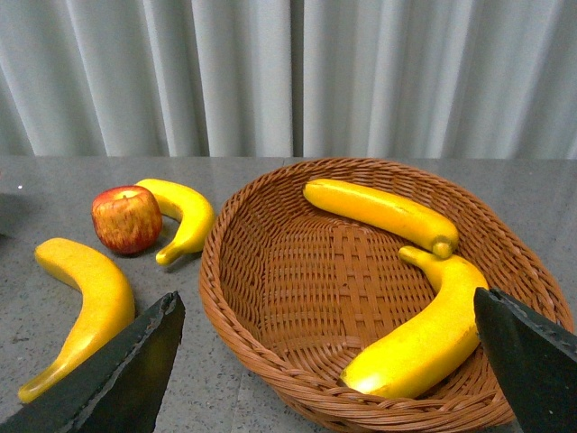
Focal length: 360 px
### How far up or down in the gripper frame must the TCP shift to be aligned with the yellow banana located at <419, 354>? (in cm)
For the arm to point straight at the yellow banana located at <419, 354>, its up/down shift in the gripper's frame is 11cm down.

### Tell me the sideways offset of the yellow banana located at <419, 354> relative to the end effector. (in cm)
Roughly 7cm to the right for the yellow banana located at <419, 354>.

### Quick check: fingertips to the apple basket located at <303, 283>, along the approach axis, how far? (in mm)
Close to 181mm.

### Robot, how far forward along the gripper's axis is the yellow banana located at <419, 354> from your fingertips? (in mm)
The yellow banana located at <419, 354>: 73mm.

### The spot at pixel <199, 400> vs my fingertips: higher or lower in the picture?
The spot at pixel <199, 400> is lower in the picture.

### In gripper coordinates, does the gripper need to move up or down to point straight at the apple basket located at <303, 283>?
To aim directly at the apple basket located at <303, 283>, the end effector must shift, in its own frame, down.

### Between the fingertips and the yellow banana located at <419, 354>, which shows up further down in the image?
The yellow banana located at <419, 354> is further down in the image.

